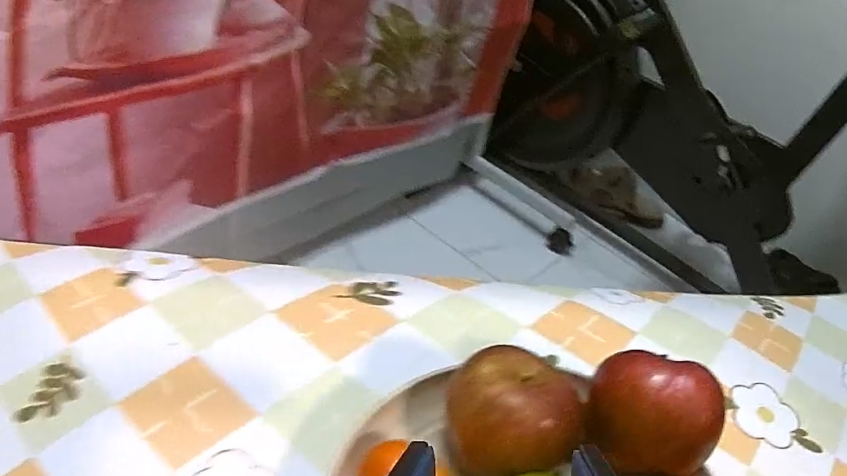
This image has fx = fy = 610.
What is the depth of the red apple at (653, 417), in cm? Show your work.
Actual size ~ 6.5 cm
Edge pixels: (587, 402), (721, 433)
Apparent size = sqrt((721 - 587)**2 + (433 - 402)**2) = 138 px
Depth = focal length * actual size / apparent size = 610 * 6.5 / 138 = 28.7 cm
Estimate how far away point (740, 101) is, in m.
1.258
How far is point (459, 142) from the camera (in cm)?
125.2
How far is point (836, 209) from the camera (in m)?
1.234
